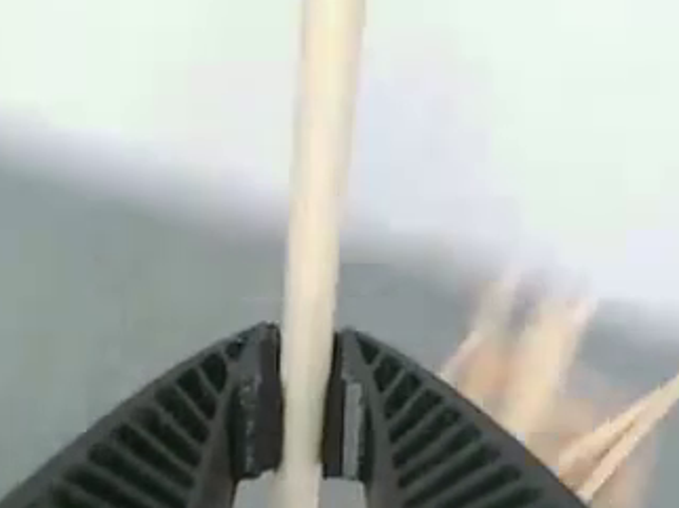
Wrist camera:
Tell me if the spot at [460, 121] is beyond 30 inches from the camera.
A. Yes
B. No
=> B
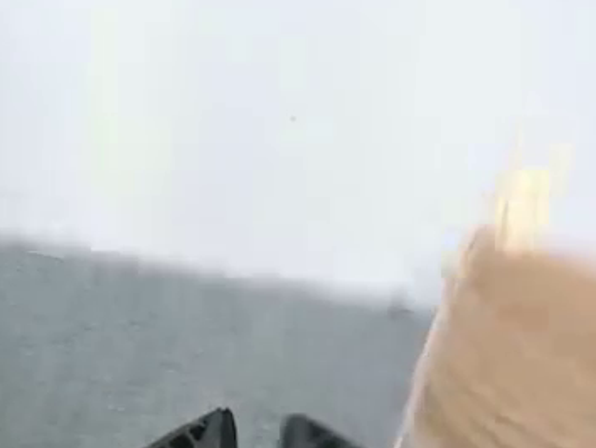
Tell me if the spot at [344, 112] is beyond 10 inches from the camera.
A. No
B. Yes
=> B
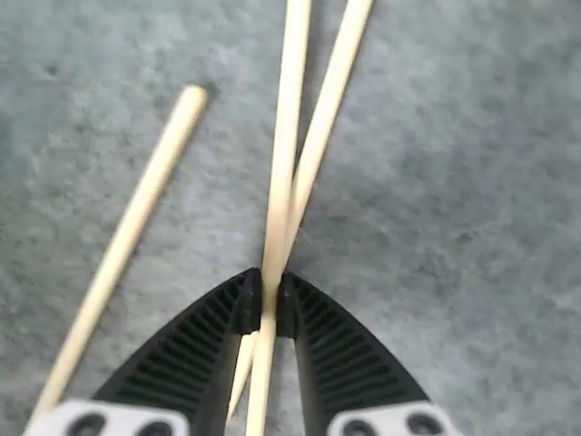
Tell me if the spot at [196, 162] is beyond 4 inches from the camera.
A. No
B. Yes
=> B
